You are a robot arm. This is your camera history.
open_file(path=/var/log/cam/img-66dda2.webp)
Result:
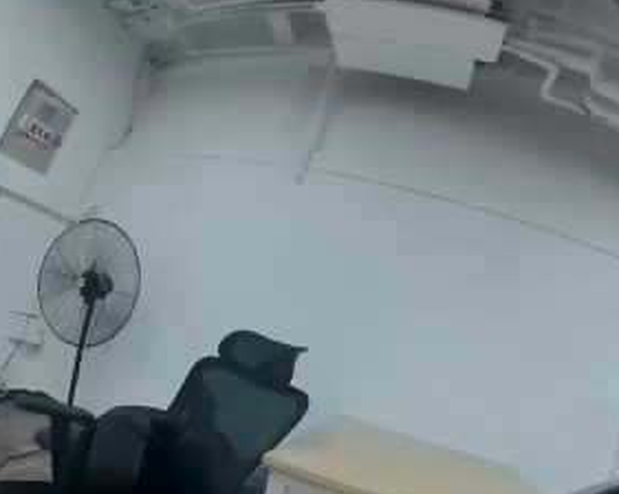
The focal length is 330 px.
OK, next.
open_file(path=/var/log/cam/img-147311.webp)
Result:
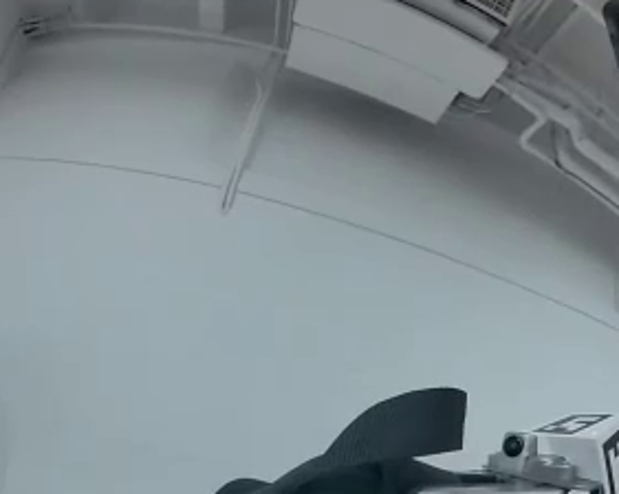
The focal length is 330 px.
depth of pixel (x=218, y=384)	1.23 m
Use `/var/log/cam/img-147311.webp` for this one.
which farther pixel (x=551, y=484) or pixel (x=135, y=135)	pixel (x=135, y=135)
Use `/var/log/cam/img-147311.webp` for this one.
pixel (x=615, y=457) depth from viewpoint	0.14 m
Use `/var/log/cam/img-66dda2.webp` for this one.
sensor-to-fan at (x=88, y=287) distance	2.02 m
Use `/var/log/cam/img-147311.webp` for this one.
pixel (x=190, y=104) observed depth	1.87 m
